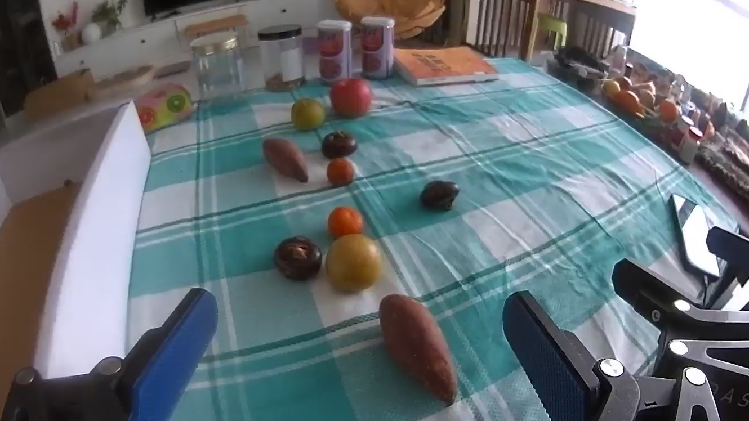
So how far is the dark chestnut located at <298, 256> from the checked cloth located at <298, 408>? I need it in cm. Answer: ~13.2 cm
For my lab report, what is the width of the dark chestnut located at <298, 256>? I need it in cm. Answer: 4.3 cm wide.
What is the true 3D distance from the dark brown fruit located at <413, 337> to the orange located at <344, 220>? I need it in cm. Answer: It's about 13.9 cm.
